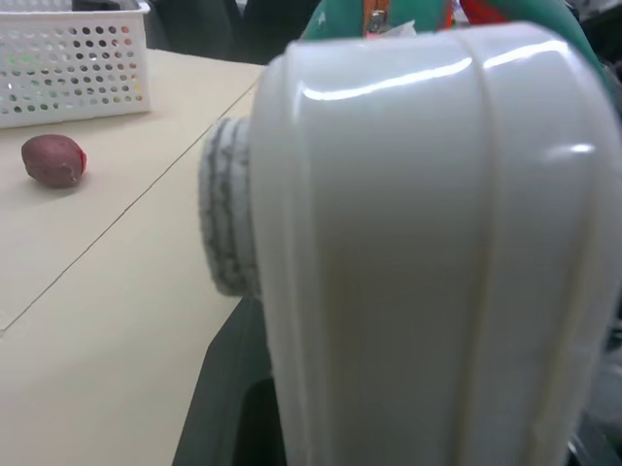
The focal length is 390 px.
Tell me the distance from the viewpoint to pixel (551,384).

From the lens, pixel (551,384) is about 5.2 cm away.

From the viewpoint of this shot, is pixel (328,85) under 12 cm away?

Yes.

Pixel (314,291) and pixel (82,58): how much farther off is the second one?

Seen from the camera, pixel (82,58) lies further off than pixel (314,291) by about 48.0 cm.

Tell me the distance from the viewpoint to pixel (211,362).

Pixel (211,362) appears at a camera distance of 6.3 cm.

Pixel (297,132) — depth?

From the lens, pixel (297,132) is about 4.8 cm away.

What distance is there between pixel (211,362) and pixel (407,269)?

The real-world distance between pixel (211,362) and pixel (407,269) is approximately 3.7 cm.

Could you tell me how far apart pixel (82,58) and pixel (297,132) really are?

The Euclidean distance from pixel (82,58) to pixel (297,132) measures 62.3 cm.

